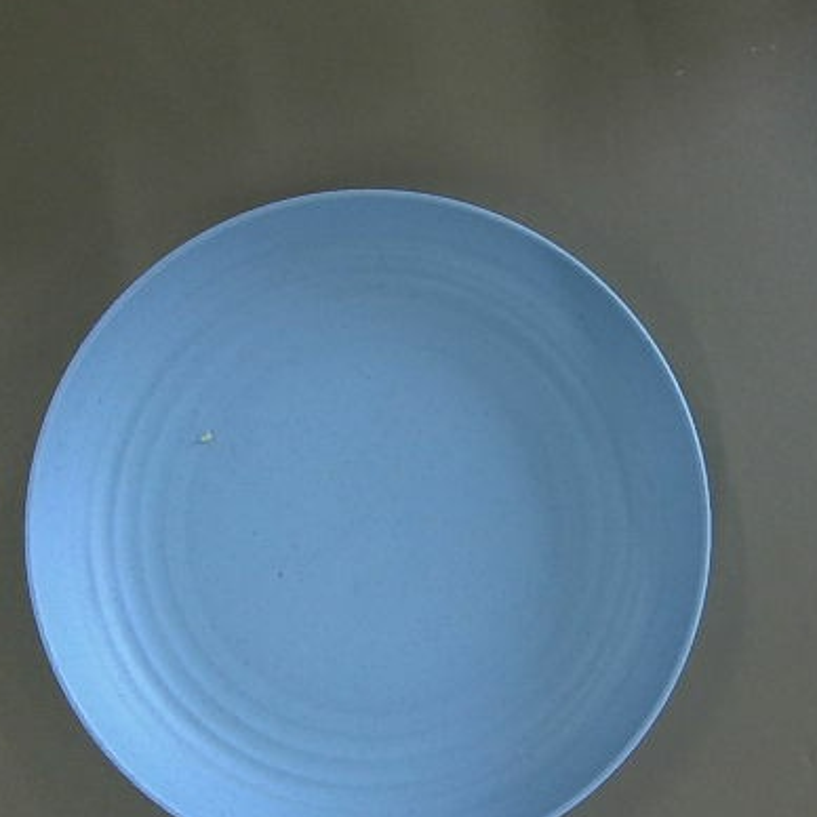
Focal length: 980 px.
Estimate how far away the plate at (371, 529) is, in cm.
32.8
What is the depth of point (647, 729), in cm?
33.0
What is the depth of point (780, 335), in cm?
37.0
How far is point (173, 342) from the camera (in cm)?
34.1
